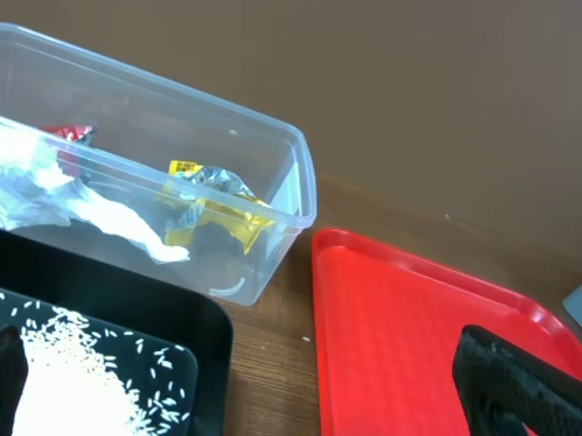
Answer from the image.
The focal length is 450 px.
**By how much should the gripper move forward to bring its tips level with the red tray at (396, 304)? Reply in plain English.**
The axial distance from the jaws to the red tray is 264 mm.

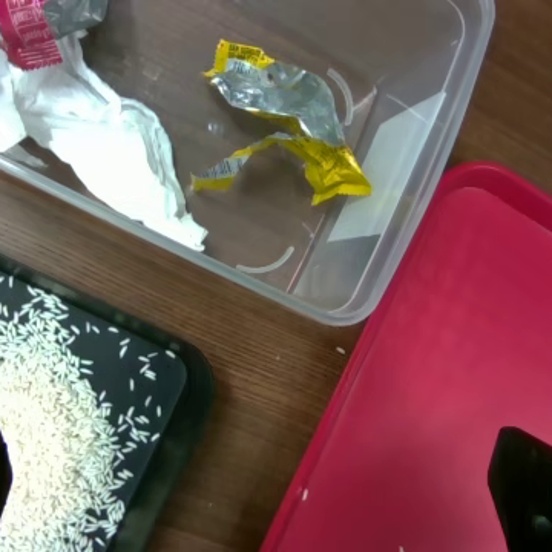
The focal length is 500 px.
**By how much should the gripper move forward to bring its tips level with the red tray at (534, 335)? Reply in plain English.**
The axial distance from the jaws to the red tray is 222 mm.

